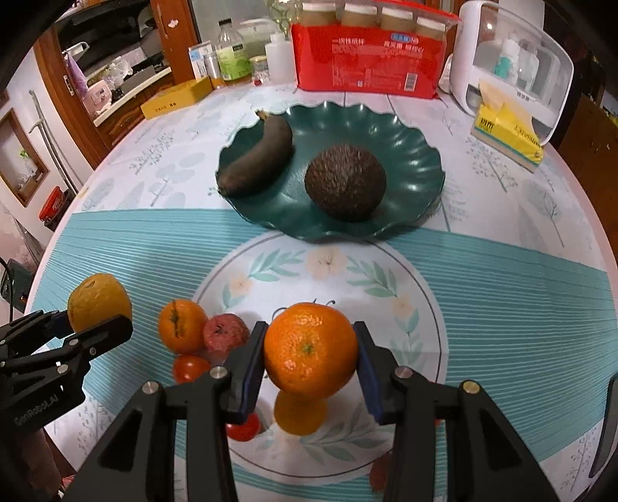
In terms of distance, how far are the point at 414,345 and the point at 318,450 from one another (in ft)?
0.327

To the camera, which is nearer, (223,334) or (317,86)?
(223,334)

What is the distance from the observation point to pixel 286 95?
37.0 centimetres

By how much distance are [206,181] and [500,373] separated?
35.6 cm

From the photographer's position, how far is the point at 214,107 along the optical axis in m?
0.379

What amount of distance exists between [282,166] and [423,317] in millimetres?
197

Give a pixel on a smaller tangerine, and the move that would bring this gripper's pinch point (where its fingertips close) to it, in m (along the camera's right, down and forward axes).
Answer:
(181, 326), offset (-0.085, 0.003, 0.005)

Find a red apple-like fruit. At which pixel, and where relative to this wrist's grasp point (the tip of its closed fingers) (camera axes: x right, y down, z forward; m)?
(226, 333), offset (-0.054, 0.007, 0.009)

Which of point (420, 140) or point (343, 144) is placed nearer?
point (343, 144)

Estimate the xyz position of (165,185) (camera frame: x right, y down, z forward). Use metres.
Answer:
(-0.194, -0.107, 0.259)

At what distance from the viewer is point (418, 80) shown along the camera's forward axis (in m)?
0.312

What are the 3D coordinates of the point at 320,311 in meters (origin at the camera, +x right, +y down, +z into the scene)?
(0.004, 0.020, 0.100)

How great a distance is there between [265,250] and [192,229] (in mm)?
86

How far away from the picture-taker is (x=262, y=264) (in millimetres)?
190

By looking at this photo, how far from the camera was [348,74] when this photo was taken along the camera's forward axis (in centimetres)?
32.4

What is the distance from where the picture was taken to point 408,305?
165 mm

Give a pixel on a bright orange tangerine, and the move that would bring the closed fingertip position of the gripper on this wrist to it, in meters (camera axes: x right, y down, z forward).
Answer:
[311, 349], offset (-0.001, -0.003, -0.040)

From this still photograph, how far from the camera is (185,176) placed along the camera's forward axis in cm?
26.2

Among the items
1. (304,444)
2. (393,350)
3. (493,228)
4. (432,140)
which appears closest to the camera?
(304,444)

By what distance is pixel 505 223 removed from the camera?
196 millimetres
